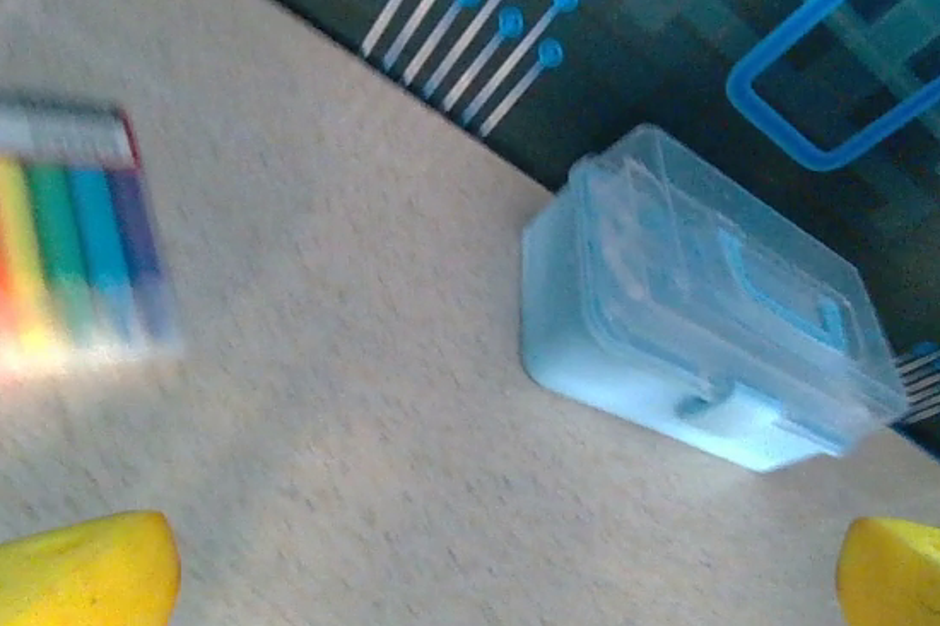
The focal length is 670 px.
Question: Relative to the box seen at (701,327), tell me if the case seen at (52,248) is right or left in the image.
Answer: left

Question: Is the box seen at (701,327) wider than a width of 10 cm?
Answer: yes

